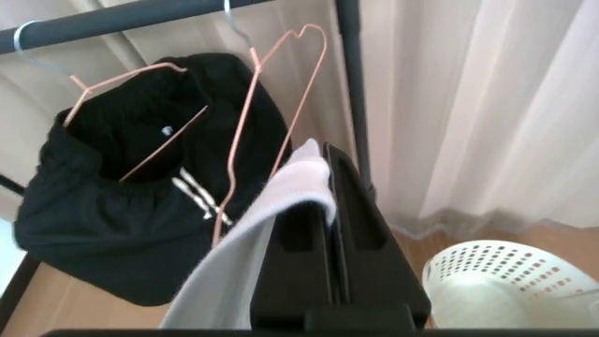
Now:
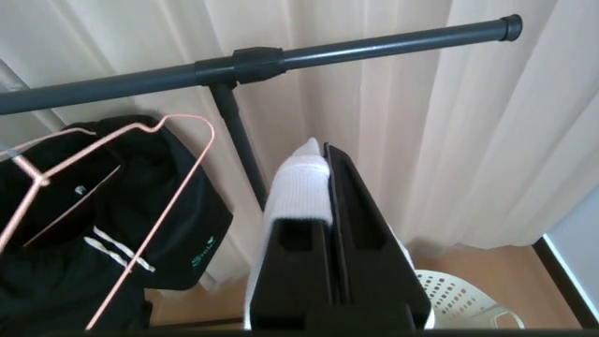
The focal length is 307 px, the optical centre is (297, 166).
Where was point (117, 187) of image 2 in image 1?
[201, 130]
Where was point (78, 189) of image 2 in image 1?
[165, 129]
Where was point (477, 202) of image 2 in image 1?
[586, 172]
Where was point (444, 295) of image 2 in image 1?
[527, 271]
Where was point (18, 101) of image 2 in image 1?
[121, 15]
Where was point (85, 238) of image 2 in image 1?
[173, 179]
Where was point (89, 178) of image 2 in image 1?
[175, 118]
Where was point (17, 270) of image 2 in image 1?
[116, 203]
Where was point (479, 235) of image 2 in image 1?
[575, 211]
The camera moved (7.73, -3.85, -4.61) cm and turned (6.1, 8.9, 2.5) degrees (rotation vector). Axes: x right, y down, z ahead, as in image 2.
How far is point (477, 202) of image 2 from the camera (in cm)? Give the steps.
In image 1: (586, 172)
Lens distortion: small
Without the rotation = (586, 172) rotated by (-6.1, -8.9, -2.5) degrees = (509, 192)
Disparity in x = 509 - 477 = 32 px
Pixels from centre = 509 - 297 = 212 px
Depth = (focal length · move right - pixels from centre · move ahead) / disparity = (307 · 7.73 - 212 · (-4.61)) / 32 = (2373.11 - (-977.32)) / 32 = 3350.43 / 32 = 104.7 cm
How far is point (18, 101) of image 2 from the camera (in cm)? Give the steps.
In image 1: (121, 15)
Lens distortion: small
Without the rotation = (121, 15) rotated by (-6.1, -8.9, -2.5) degrees = (55, 49)
Disparity in y = 49 - 101 = -52 px
Pixels from centre = 49 - 166 = -117 px
Depth = (focal length · move down - pixels from centre · move ahead) / disparity = (307 · (-3.85) - (-117) · (-4.61)) / (-52) = (-1181.95 - 539.37) / (-52) = -1721.32 / (-52) = 33.1 cm
